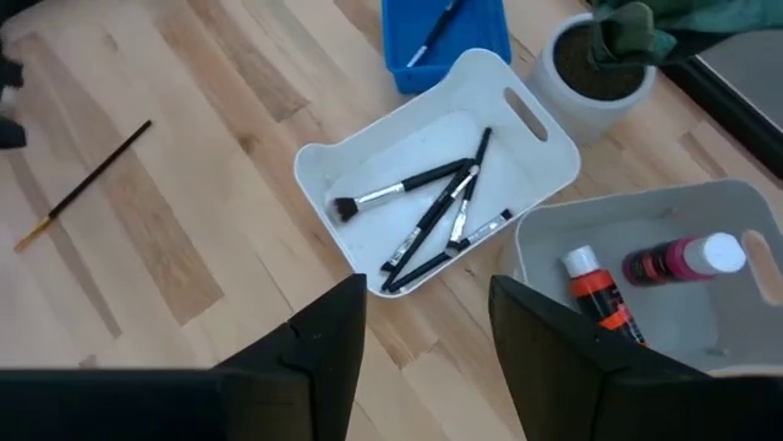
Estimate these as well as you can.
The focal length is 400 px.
How wide must the gripper open to fit around the pink bottle? Measure in millimeters.
30
Figure out the length of the pink bottle. Measure in millimeters.
94
The white tray at (557, 152) from the wooden-handled brush at (82, 185), distance? Measure in millimeters.
441
